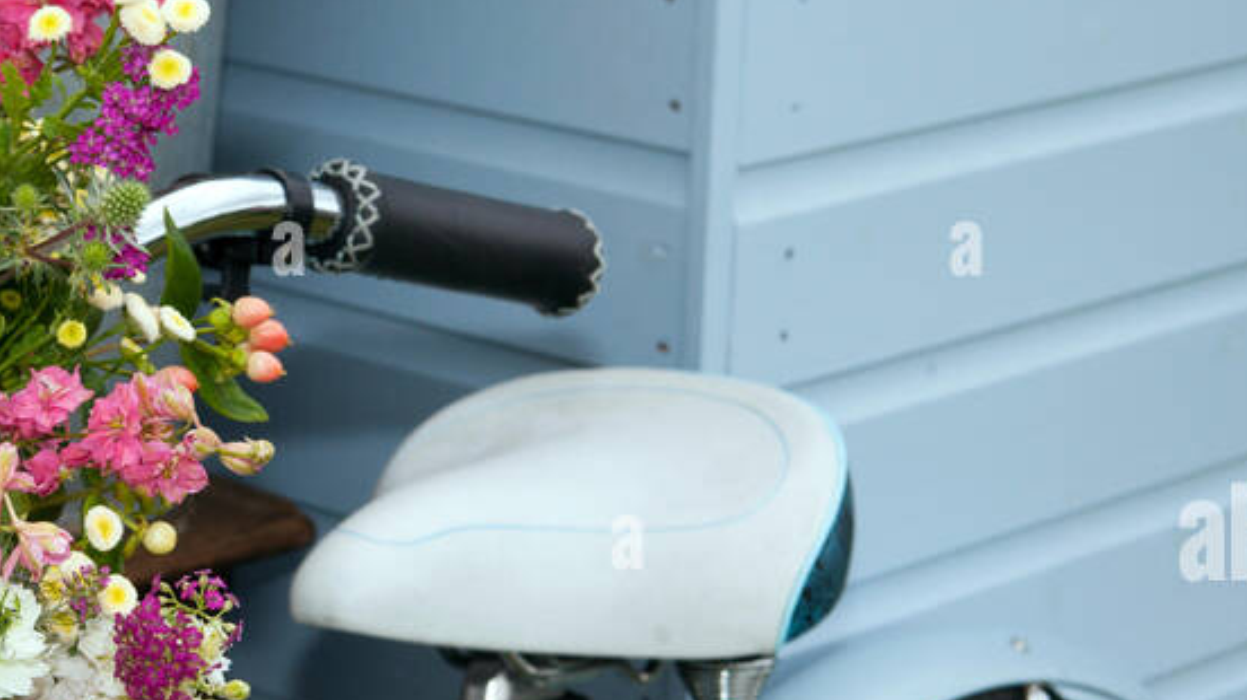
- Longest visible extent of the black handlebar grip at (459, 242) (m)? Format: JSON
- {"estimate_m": 0.14}
